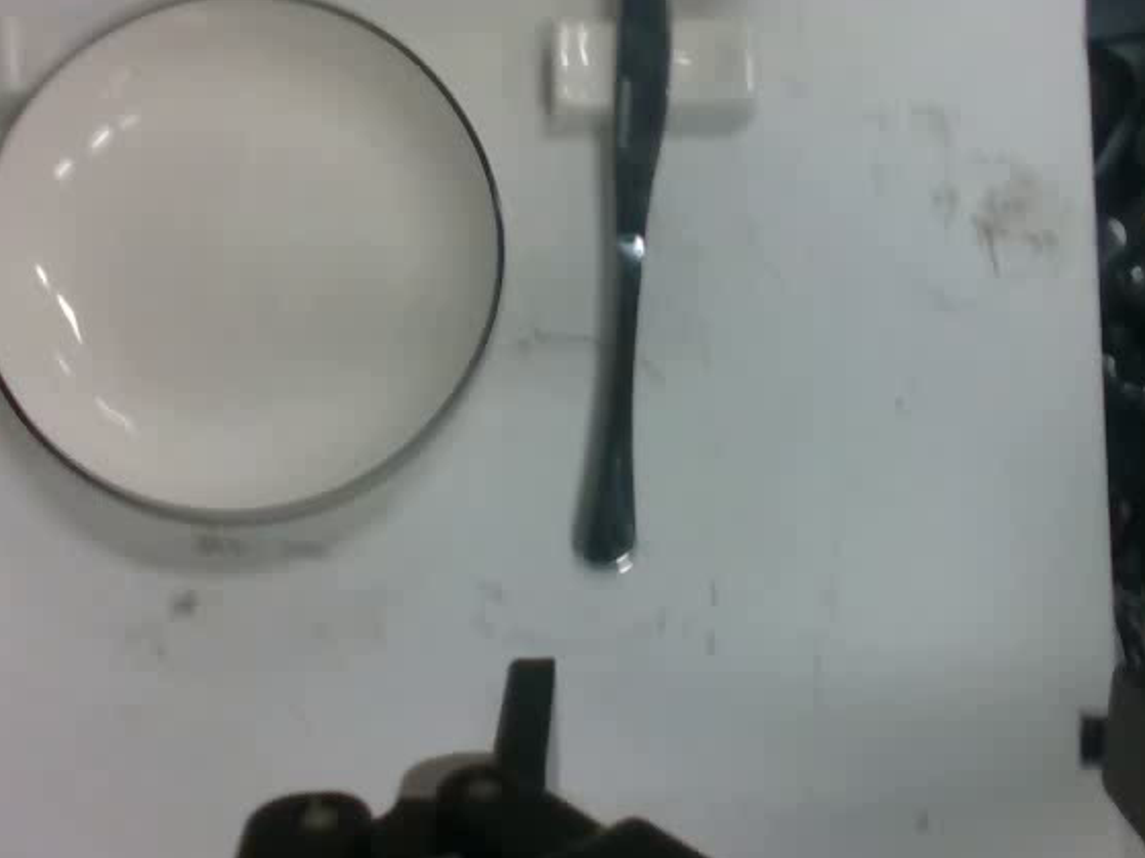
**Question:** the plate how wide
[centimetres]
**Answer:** 18.3 centimeters

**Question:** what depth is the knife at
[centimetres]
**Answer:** 44.7 centimeters

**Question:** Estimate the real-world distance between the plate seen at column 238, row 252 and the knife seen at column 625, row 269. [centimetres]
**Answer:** 13.8 centimeters

